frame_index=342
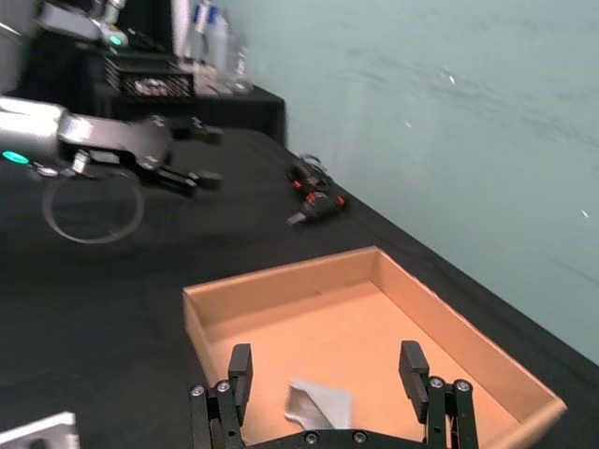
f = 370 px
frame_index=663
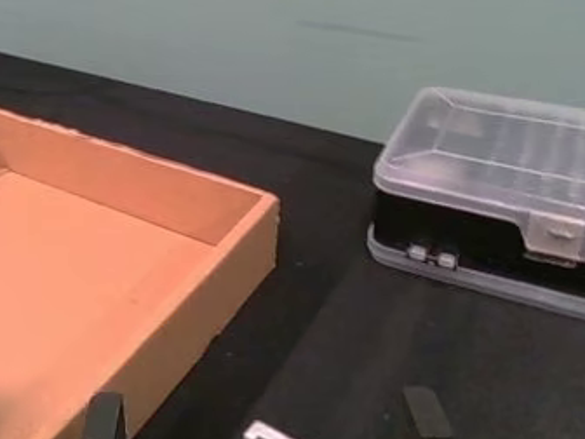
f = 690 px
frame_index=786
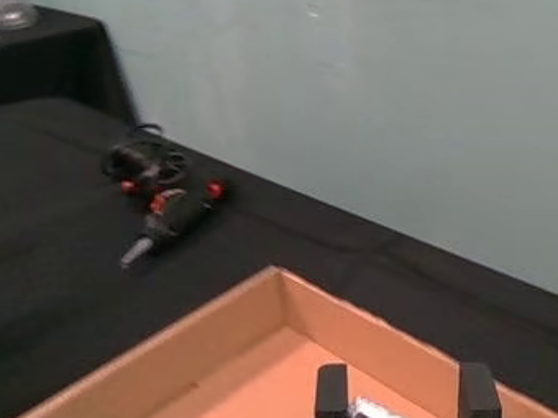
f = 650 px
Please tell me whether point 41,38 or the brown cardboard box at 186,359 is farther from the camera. Point 41,38.
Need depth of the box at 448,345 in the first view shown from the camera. Roughly 0.325 m.
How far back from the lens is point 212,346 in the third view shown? Roughly 0.370 m.
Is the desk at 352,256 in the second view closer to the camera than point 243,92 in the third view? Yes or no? Yes.
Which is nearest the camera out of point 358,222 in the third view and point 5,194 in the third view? Point 358,222 in the third view.
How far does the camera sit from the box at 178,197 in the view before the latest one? Roughly 0.331 m.
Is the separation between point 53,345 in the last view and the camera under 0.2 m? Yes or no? No.
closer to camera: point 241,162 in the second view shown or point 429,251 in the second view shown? Point 429,251 in the second view shown.
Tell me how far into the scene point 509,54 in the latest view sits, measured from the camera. Roughly 0.654 m.
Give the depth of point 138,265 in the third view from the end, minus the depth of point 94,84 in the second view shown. -0.094 m.
